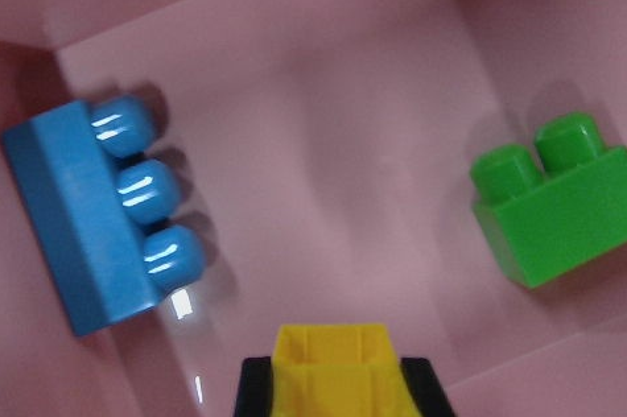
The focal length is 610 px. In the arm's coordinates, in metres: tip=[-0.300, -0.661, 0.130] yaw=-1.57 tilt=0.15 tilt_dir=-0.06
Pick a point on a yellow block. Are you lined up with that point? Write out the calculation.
Yellow block: pixel (334, 391)
Where the gripper would land: (322, 301)
Gap right in the picture ~ -0.003 m
Gap up in the picture ~ 0.008 m (as if seen from straight overhead; perspective puts the point's pixel below the landing spot)
Picture right, in the arm's axes = (cos(yaw), sin(yaw)) = (cos(-1.57), sin(-1.57)) = (0.001, -1.000)
Picture up, in the arm's axes = (-sin(yaw), cos(yaw)) = (1.000, 0.001)
Move = gap right * picture right + gap up * picture up = -0.003 * (0.001, -1.000) + 0.008 * (1.000, 0.001) = (0.008, 0.003) m
Target = tip + move = (-0.300, -0.661) + (0.008, 0.003) = (-0.292, -0.658) m
Distance to move = sqrt(0.008**2 + 0.003**2) = 0.009 m
Lined up (within 0.02 m)? 0.009 < 0.02, so yes
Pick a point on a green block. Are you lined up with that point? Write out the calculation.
Green block: pixel (548, 222)
Where the gripper would land: (322, 301)
Gap right in the picture ~ 0.095 m
Gap up in the picture ~ 0.037 m
Picture right, in the arm's axes = (cos(yaw), sin(yaw)) = (cos(-1.57), sin(-1.57)) = (0.001, -1.000)
Picture up, in the arm's axes = (-sin(yaw), cos(yaw)) = (1.000, 0.001)
Move = gap right * picture right + gap up * picture up = 0.095 * (0.001, -1.000) + 0.037 * (1.000, 0.001) = (0.037, -0.095) m
Target = tip + move = (-0.300, -0.661) + (0.037, -0.095) = (-0.263, -0.756) m
Distance to move = sqrt(0.037**2 + (-0.095)**2) = 0.102 m
Lined up (within 0.02 m)? 0.102 >= 0.02, so no
